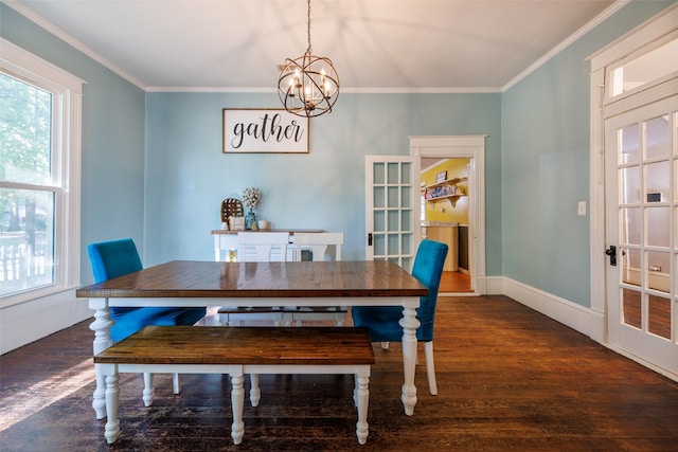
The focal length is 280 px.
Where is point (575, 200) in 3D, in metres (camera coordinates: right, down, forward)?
(2.31, -0.25, 2.78)

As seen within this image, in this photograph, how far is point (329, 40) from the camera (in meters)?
2.81

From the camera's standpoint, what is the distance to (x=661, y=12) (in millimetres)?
1971

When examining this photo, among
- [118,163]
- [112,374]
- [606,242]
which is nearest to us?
[112,374]

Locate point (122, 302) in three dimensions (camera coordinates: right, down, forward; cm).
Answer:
(-114, 40, 150)

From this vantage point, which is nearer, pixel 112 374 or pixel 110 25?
pixel 112 374

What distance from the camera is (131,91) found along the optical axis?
3.63 m

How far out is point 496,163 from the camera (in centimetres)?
392

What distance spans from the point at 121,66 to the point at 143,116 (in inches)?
25.4

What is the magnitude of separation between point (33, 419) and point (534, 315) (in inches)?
162

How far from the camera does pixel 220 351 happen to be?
53.3 inches

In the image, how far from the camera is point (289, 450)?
4.43 feet

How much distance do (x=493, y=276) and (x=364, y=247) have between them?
5.95 feet

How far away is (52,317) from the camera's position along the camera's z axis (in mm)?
2639

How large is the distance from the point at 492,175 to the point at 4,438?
4845 mm

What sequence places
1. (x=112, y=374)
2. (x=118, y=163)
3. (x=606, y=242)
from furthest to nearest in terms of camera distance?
1. (x=118, y=163)
2. (x=606, y=242)
3. (x=112, y=374)

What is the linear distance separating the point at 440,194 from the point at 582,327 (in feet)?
15.9

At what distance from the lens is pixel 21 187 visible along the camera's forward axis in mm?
2432

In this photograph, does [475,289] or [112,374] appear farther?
[475,289]

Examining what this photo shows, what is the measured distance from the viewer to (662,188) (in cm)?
202

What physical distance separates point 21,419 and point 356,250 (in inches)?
125

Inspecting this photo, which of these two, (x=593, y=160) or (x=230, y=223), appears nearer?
(x=593, y=160)

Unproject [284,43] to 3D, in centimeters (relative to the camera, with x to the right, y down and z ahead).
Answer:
(-55, -183, 287)
